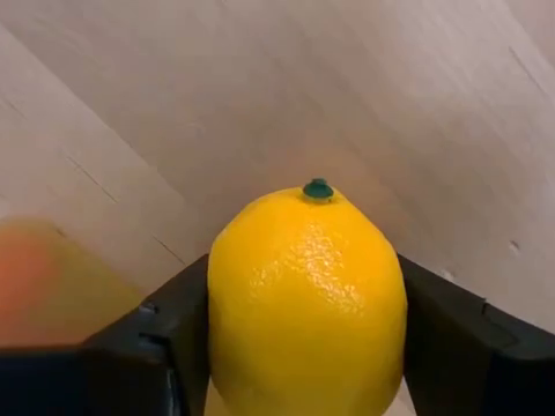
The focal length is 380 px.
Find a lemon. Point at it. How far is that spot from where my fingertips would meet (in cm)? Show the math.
Where the fingertips would meet: pixel (304, 272), depth: about 10.9 cm
Lemon: pixel (308, 301), depth: about 7.4 cm
Forward = object depth - fingertip depth = 7.4 - 10.9 = -3.5 cm
Right of the fingertips: about -0.3 cm
Down from the fingertips: about 0.0 cm
Total distance = sqrt(forward^2 + right^2 + down^2) = sqrt((-3.5)^2 + (-0.3)^2 + 0.0^2) = 3.5 cm
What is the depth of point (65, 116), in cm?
11.5
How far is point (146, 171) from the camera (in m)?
0.118
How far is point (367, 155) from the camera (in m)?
0.106
